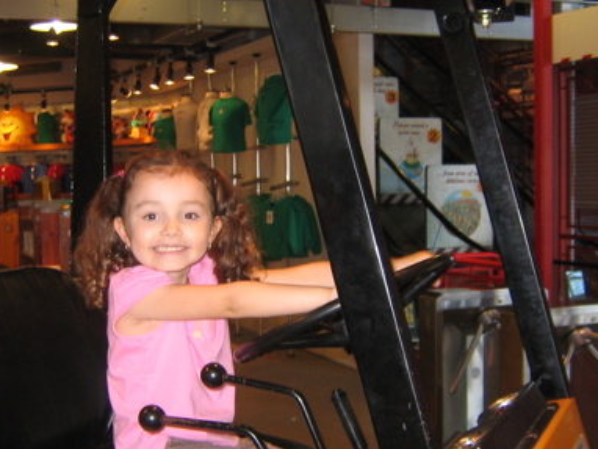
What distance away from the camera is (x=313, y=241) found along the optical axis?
7.48m

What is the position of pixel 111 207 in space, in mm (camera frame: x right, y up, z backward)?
(-463, 43, -2068)

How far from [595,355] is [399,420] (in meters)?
2.51

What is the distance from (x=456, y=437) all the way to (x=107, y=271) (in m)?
0.93

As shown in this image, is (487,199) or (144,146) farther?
(144,146)

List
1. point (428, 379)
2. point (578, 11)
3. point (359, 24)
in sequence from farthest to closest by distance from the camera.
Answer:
1. point (359, 24)
2. point (578, 11)
3. point (428, 379)

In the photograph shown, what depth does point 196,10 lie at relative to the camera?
251 inches

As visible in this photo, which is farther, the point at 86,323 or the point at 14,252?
the point at 14,252

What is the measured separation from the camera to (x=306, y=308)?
59.2 inches

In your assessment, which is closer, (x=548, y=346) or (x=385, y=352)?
(x=385, y=352)

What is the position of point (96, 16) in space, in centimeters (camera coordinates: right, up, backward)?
(-59, 60, -243)

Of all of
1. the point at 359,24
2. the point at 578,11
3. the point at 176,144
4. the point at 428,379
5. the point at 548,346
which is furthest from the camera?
the point at 176,144

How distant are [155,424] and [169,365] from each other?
0.51 m

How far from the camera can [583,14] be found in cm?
438

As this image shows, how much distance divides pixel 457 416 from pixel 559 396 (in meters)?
1.53

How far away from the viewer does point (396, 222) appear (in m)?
7.89

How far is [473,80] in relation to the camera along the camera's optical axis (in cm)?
200

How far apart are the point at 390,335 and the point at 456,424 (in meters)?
2.39

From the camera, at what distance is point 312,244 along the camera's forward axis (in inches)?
294

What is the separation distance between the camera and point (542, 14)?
3866 millimetres

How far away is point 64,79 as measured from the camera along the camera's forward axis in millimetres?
12214

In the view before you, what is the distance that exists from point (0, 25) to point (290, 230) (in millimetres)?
3904

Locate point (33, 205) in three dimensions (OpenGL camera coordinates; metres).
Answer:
(-3.13, 0.22, -9.82)
